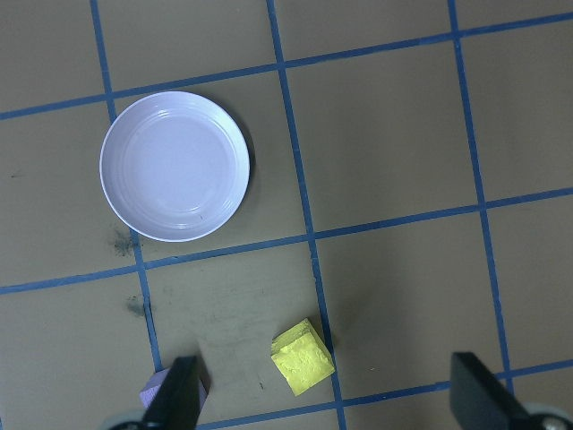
Operator: What's the depth to the point at (198, 406) (centimetres)? A rough figure will do.
Robot: About 15 centimeters.
Operator: Estimate the real-world distance between the point at (440, 324) and the point at (376, 90). Answer in centimetres. A rough figure will do.
Robot: About 34 centimeters.
Operator: camera to the point at (166, 64) distance pls
Answer in centimetres. A rough figure will do.
Robot: About 57 centimeters.
Operator: Say the depth of the point at (266, 289). Answer in centimetres. A rough figure will do.
Robot: About 58 centimeters.
Operator: Could you estimate how far the point at (440, 324) is from the camera (centimetres)? A rough figure will do.
Robot: About 57 centimeters.
Operator: Tell me the distance from the camera to the point at (376, 90). Answer in centimetres. A rough figure will do.
Robot: About 57 centimeters.
Operator: For the log: distance between the point at (266, 289) and the point at (63, 72) (centimetres)? A rough figure will do.
Robot: About 41 centimeters.
Operator: If I drew a straight line from the point at (198, 406) to the point at (350, 83), how long would it be (centimetres)? A rough figure will do.
Robot: About 50 centimeters.
